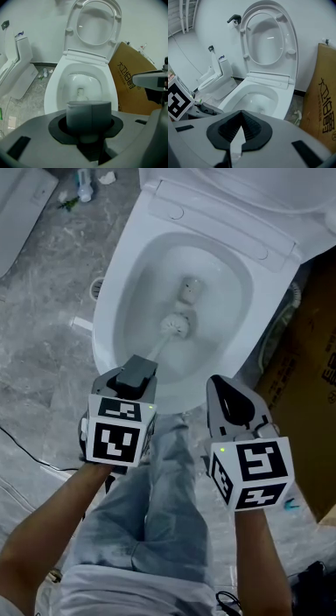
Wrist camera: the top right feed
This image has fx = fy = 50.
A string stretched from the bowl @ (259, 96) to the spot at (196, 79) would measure 2.55 meters.
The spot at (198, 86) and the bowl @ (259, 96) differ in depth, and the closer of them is the bowl @ (259, 96).
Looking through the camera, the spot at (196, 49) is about 1.24 meters away.
